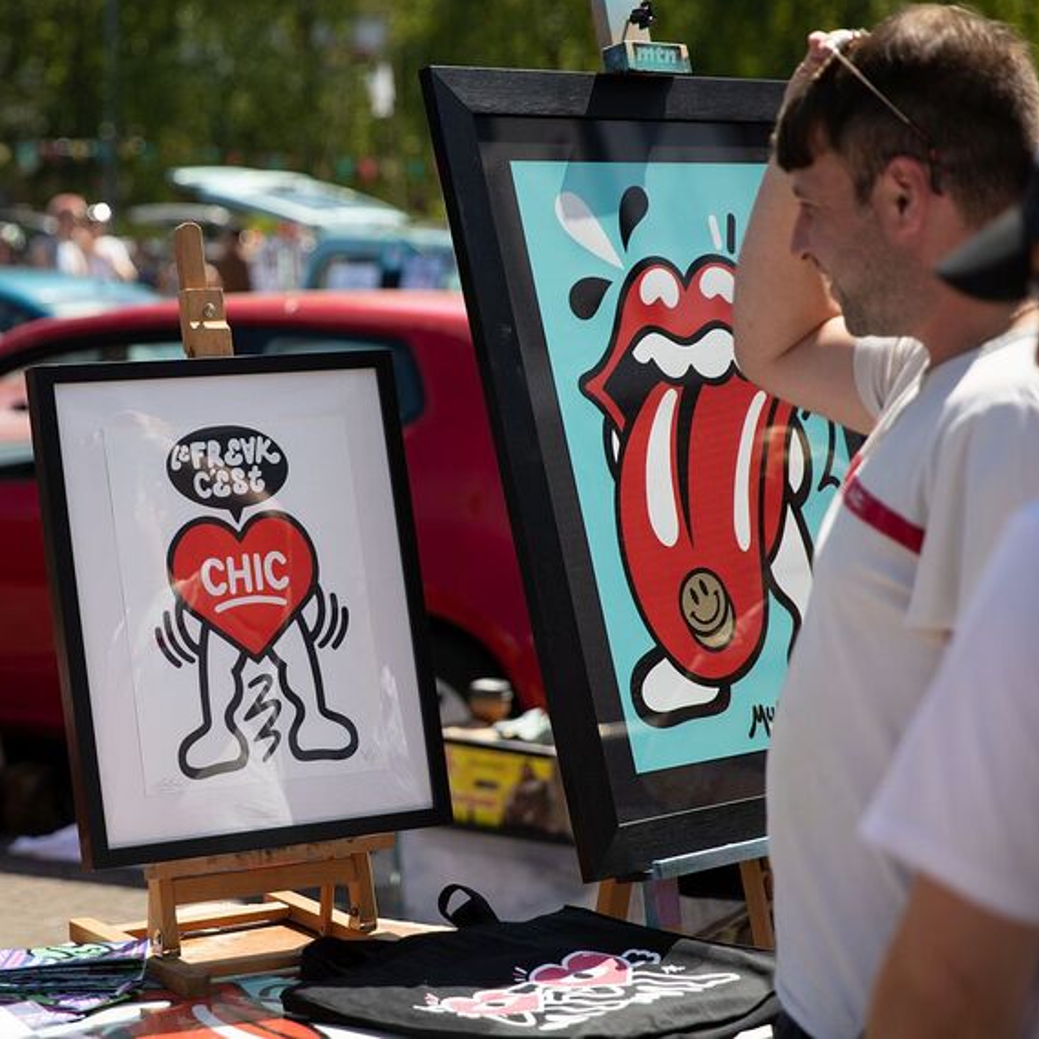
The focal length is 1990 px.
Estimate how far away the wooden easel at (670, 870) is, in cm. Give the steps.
Edges: (595, 906), (770, 893)
Actual size ~ 26.9 cm
Size in pixels = sqrt((770 - 595)**2 + (906 - 893)**2) = 175 px
Depth = focal length * actual size / size in pixels = 1990 * 26.9 / 175 = 305.9 cm
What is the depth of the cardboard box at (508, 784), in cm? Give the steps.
Edges: (449, 784), (562, 784)
Actual size ~ 25.6 cm
Size in pixels = 562 - 449 = 113 px
Depth = focal length * actual size / size in pixels = 1990 * 25.6 / 113 = 450.8 cm
